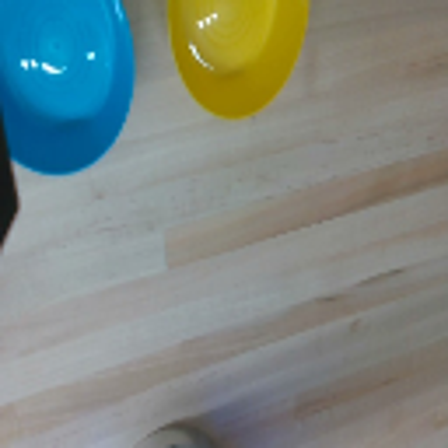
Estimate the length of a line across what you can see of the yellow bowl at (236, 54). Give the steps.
Physical span ≈ 10.4 cm
Edge pixels: (176, 59), (295, 59)
Span in the image = 295 - 176 = 119 px
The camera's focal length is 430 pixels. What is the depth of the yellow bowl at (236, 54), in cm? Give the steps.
Depth = focal length × physical span / span in the image = 430 × 10.4 / 119 = 37.6 cm
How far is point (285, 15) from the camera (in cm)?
38.8
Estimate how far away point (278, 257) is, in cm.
49.0
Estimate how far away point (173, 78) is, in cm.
39.0
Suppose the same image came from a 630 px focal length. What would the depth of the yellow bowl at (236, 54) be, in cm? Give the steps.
Depth = focal length × physical span / span in the image = 630 × 10.4 / 119 = 55.1 cm
